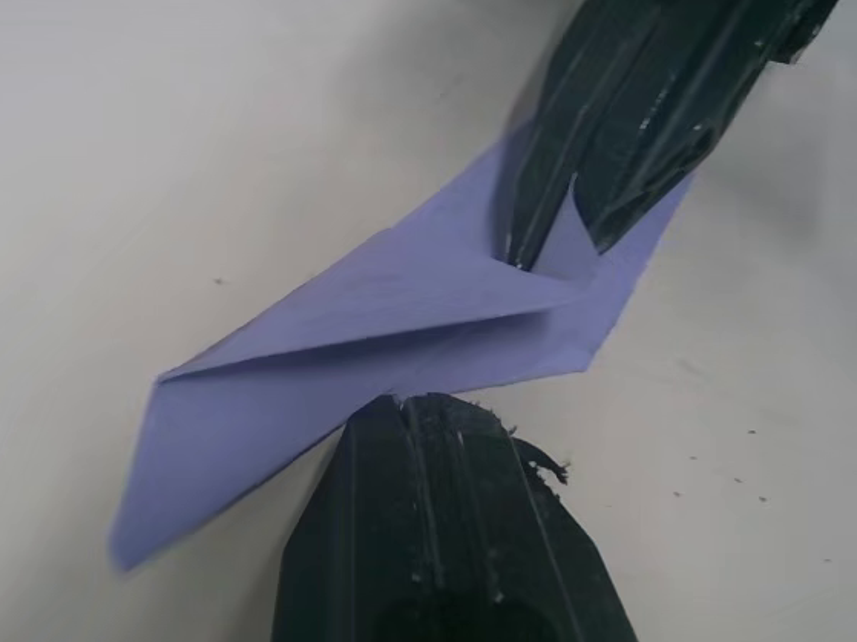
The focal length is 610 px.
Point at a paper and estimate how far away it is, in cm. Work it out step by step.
Position in the image: (241, 423)
Edge pixels: (112, 552), (583, 227)
Size in the image = √((583 − 112)² + (552 − 227)²) = 572 px
Real size ≈ 9.0 cm
Distance = focal length × real size ÷ size in the image = 610 × 9.0 ÷ 572 = 9.6 cm
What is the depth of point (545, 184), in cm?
10.5
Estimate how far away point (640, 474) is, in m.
0.10
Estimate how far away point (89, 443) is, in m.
0.09
